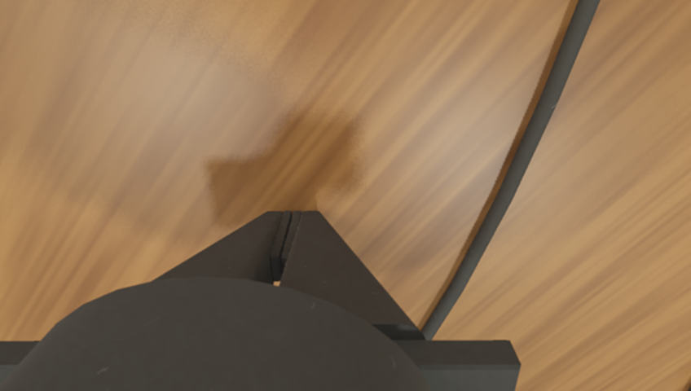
**Question:** The spot at (45, 218) or the spot at (463, 32): which one is nearer the camera?
**Answer:** the spot at (463, 32)

**Question:** Could you tell me how far apart the spot at (456, 34) and the spot at (45, 218) really are?
**Answer:** about 13.4 centimetres

**Question:** For the log: distance between the spot at (662, 23) and the spot at (644, 334)?
**Answer:** about 11.2 centimetres

**Question:** Which object, the spot at (644, 334) or the spot at (456, 34), has more distance to the camera?
**Answer:** the spot at (644, 334)

**Question:** depth from camera for the spot at (90, 50)
**Answer:** about 10.4 centimetres

**Question:** is the camera less than 20 centimetres away from the spot at (662, 23)
True or false?
**Answer:** true

